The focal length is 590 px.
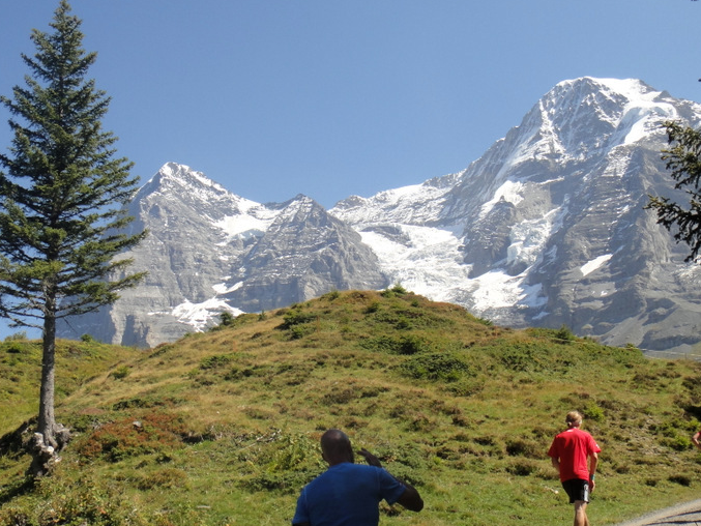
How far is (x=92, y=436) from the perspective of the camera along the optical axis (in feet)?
73.1

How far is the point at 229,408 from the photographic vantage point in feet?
84.7

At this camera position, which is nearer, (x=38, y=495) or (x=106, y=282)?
(x=38, y=495)

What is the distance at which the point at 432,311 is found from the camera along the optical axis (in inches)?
1850

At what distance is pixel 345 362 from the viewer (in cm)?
3316

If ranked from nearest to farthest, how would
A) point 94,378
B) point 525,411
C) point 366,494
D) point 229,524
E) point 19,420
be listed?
point 366,494 < point 229,524 < point 525,411 < point 19,420 < point 94,378

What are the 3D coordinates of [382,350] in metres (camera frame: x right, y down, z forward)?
(1.97, 5.34, 36.09)

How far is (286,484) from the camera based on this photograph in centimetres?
1606

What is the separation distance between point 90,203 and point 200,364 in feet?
47.5

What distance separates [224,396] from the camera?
93.0 ft

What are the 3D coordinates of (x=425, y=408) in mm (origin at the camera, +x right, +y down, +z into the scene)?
(3110, 6052, 24628)

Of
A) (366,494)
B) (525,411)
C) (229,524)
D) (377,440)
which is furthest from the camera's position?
(525,411)

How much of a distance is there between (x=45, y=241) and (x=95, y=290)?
261 centimetres

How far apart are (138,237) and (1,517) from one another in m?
14.5

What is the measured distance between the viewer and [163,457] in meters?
19.9

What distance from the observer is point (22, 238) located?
72.4ft

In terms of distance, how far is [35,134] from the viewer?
77.2 ft

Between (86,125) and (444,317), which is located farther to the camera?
(444,317)

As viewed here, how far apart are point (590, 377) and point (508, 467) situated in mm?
14851

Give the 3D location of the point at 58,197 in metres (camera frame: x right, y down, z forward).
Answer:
(-11.41, -2.58, 23.04)

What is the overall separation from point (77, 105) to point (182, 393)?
557 inches

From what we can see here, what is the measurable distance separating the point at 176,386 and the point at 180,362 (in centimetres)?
748
